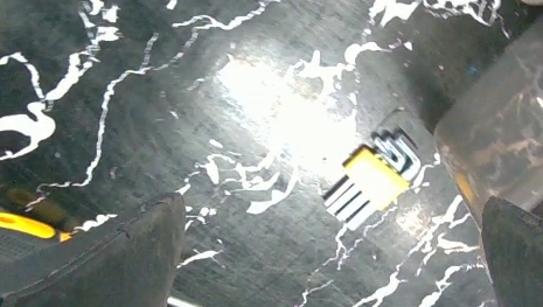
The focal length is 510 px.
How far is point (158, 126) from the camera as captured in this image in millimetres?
255

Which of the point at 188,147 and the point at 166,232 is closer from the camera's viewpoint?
the point at 166,232

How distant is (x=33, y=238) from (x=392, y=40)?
0.201 meters

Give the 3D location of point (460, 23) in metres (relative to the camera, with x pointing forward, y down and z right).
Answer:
(0.240, -0.065, 0.094)

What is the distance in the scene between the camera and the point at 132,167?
265 mm

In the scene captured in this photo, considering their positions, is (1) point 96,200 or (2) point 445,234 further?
(2) point 445,234

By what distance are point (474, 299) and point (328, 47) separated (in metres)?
0.205

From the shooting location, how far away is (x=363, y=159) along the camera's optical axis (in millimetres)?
267

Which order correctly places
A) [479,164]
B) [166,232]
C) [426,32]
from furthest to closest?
1. [426,32]
2. [479,164]
3. [166,232]

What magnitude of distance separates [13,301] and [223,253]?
8.56 inches

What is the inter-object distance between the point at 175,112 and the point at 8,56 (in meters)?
0.074

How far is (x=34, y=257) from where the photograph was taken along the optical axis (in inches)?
4.06

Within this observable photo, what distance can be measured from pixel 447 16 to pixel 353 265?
156 millimetres

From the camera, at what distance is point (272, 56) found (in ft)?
0.796

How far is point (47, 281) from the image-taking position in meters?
0.089

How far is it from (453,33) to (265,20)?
0.306 ft

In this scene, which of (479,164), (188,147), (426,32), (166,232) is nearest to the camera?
(166,232)

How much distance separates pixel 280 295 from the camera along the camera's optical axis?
1.024ft

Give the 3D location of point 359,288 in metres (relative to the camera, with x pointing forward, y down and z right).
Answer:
(0.315, 0.085, 0.056)

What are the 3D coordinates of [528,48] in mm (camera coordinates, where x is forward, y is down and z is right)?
(239, -53, 130)

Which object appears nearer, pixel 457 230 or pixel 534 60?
pixel 534 60

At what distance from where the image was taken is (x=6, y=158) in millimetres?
258

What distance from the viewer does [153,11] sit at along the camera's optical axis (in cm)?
23.0
